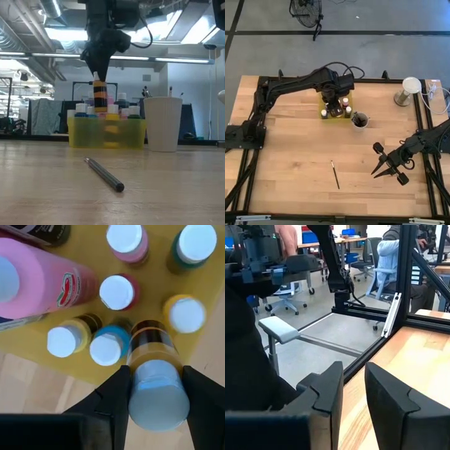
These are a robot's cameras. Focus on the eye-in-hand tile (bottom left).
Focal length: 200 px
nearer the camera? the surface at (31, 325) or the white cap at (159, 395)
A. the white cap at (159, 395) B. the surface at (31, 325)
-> A.
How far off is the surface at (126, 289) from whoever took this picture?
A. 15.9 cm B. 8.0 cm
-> A.
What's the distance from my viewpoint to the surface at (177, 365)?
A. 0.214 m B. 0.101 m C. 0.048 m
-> B.
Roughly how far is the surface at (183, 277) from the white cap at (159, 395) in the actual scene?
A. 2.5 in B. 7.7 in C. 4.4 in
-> B.
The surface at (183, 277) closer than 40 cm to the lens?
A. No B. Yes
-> B.
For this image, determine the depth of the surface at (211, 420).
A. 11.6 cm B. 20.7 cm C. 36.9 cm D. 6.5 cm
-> D.
